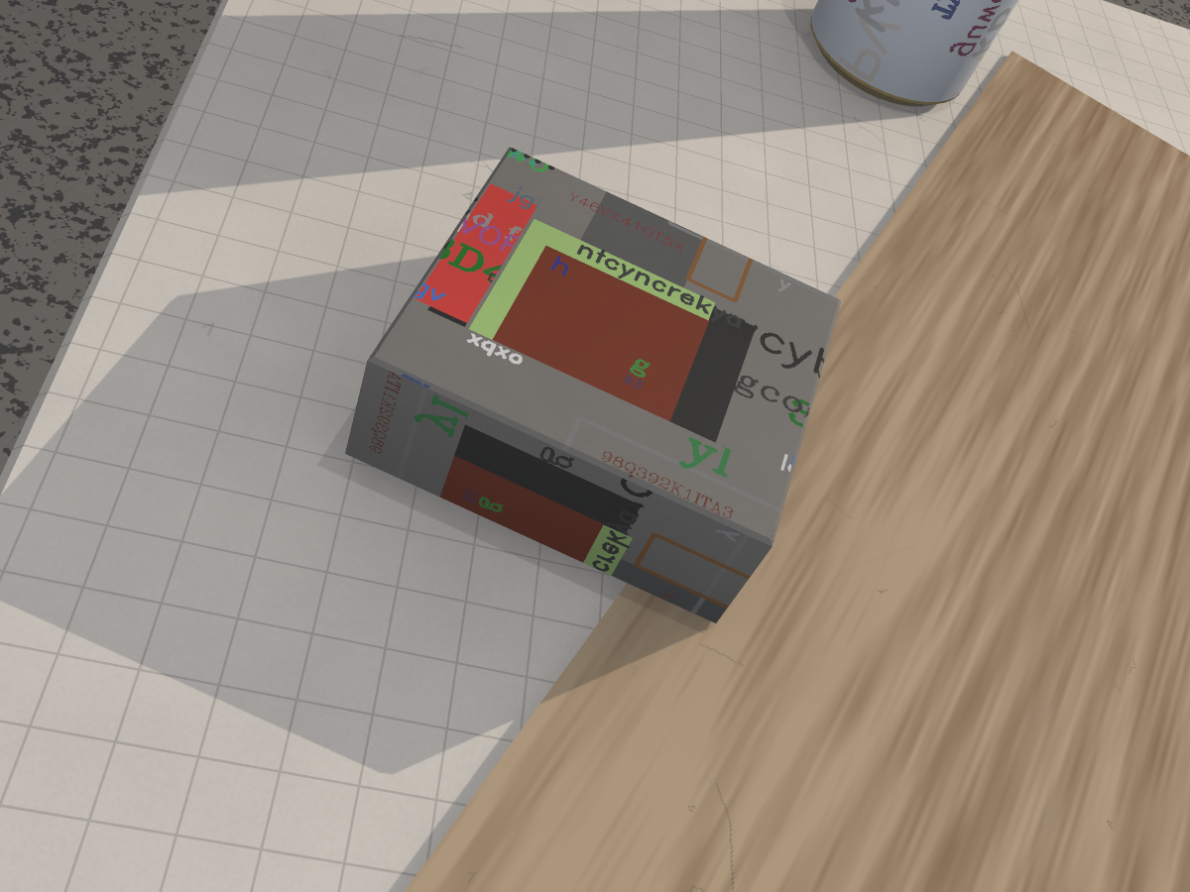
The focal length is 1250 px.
(1) Does pixel x=426, y=85 appear deeper in the image than pixel x=776, y=358? True or false?
Solution: true
(2) Order pixel x=481, y=211 and pixel x=675, y=211 by distance to the camera: which is closest?
Solution: pixel x=481, y=211
(3) What's the depth to the box located at x=601, y=385 (mm)? No need to be exact.
Solution: 229 mm
(4) Is pixel x=349, y=578 set back farther from the camera than pixel x=801, y=512? True or false?
Solution: false
(5) Give me the range from the camera to pixel x=685, y=378. [mm] No need to be exact.
Solution: 237 mm
(6) How far is pixel x=675, y=211 away from the box located at x=601, y=385 (mm)? No need to be exact.
Solution: 103 mm
